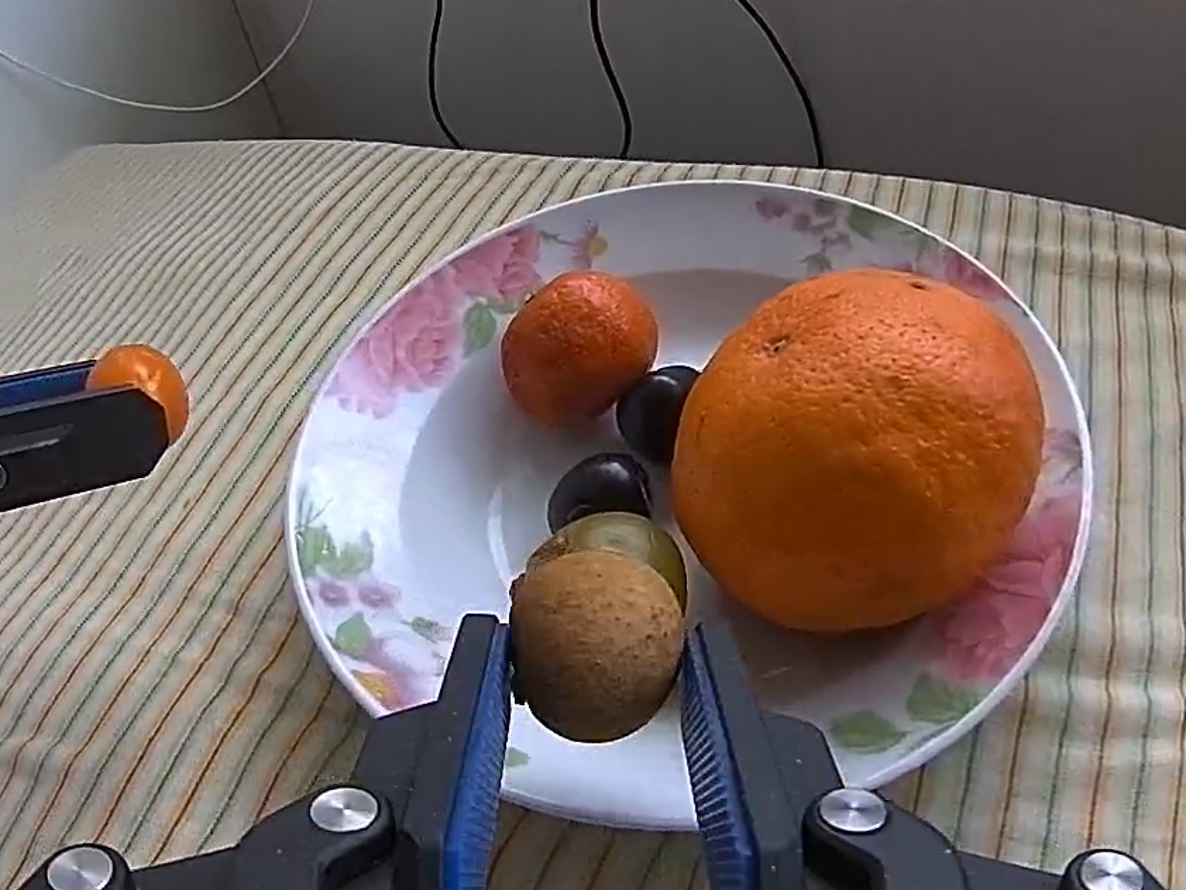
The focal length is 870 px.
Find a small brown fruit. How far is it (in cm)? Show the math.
Pixel: (591, 619)
Edge pixels: (595, 550), (595, 742)
Apparent span = 742 - 550 = 192 px
Real span ≈ 2.6 cm
Distance from the camera = focal length * real span / apparent span = 870 * 2.6 / 192 = 11.8 cm
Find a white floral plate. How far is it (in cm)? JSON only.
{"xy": [419, 480], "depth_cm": 20.7}
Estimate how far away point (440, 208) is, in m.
0.320
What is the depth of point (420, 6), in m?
0.475
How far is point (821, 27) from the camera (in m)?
0.408
